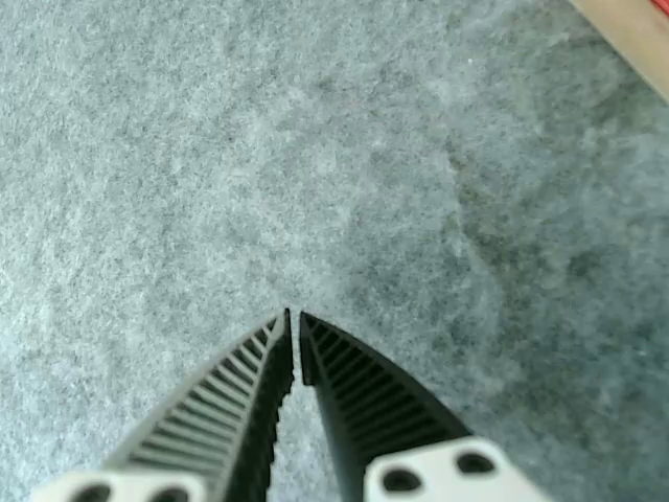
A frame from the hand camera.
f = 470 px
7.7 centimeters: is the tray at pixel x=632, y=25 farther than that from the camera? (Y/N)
Y.
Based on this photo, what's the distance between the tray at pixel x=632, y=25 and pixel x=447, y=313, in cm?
9.1 centimeters.
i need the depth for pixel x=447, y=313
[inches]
5.6 inches.
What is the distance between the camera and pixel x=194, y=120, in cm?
18.0 centimeters.
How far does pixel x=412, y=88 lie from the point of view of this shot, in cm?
15.1 centimeters.
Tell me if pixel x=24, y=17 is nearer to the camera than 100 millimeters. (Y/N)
N.
